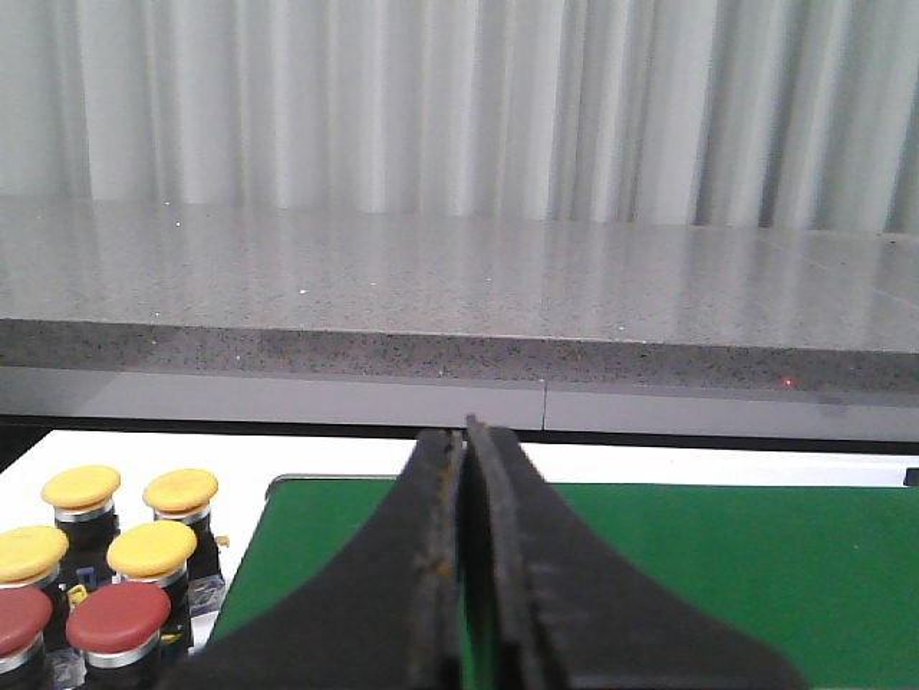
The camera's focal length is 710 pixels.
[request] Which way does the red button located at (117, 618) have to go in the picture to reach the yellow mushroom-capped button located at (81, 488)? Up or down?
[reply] up
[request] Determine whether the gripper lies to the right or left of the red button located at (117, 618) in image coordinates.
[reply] right
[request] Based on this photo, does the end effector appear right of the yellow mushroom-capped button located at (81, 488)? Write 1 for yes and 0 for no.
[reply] 1
